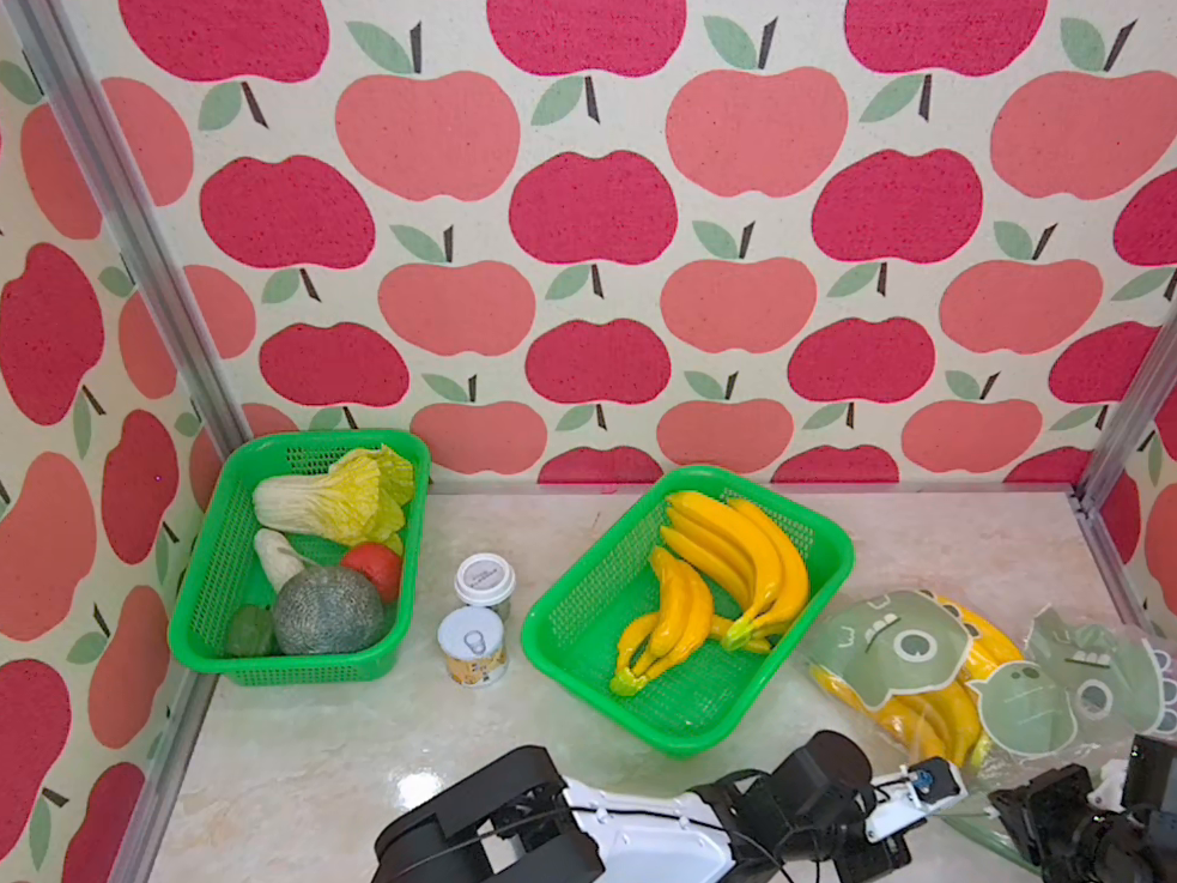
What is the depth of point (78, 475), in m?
0.881
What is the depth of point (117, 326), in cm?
94.6
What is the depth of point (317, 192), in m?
0.949
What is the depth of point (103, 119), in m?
0.874
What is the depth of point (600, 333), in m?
1.092
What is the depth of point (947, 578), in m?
1.139
